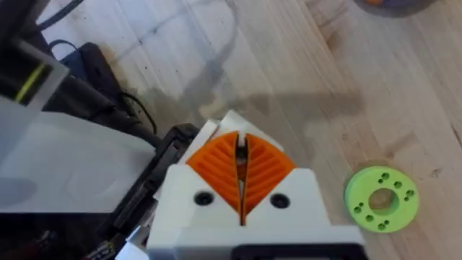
What would you say the width of the lime-green plastic disc at (384,220) is? 9.2 cm
Guess how far the lime-green plastic disc at (384,220) is from the lens. 35.0 cm
need distance the lime-green plastic disc at (384,220) to the small dark screw at (279,201) 30.7 cm
